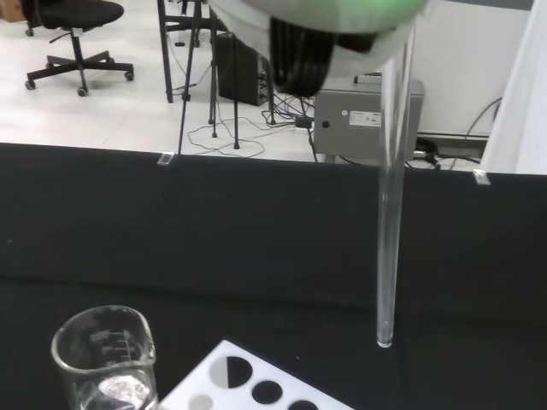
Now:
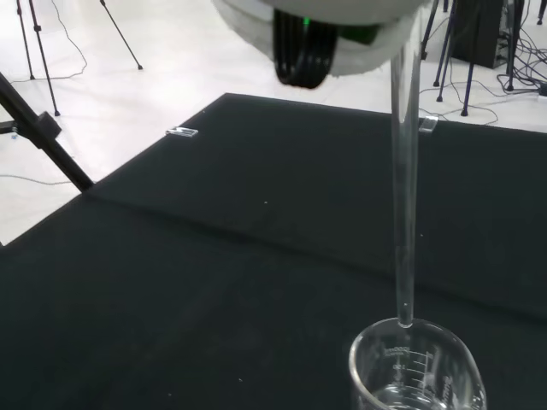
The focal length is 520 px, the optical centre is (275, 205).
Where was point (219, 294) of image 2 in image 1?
out of view
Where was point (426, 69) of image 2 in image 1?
[198, 109]
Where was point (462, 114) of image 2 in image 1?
[235, 147]
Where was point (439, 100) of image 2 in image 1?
[214, 136]
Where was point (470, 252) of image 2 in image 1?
[190, 257]
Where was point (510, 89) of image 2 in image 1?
[273, 123]
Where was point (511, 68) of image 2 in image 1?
[272, 105]
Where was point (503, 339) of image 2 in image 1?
[208, 317]
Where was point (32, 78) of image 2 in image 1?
out of view
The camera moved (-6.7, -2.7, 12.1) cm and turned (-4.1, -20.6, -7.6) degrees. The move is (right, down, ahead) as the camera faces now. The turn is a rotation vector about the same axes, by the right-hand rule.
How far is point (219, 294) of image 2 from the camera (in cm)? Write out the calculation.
In image 1: out of view, so can't triangulate
Depth by eye ≈ 48.3 cm
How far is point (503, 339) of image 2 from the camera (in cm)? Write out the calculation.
In image 1: (208, 317)
Lens distortion: small
Without the rotation = (208, 317) rotated by (4.1, 20.6, 7.6) degrees = (385, 282)
Shift in x = 385 − 503 = -118 px
Pixels from centre = 385 − 275 = 110 px
Depth = (focal length × move right − pixels from centre × move ahead) ÷ shift = (520 × (-6.7) − 110 × 12.1) ÷ (-118) = (-3484 − 1331) ÷ (-118) = -4815 ÷ (-118) = 40.8 cm
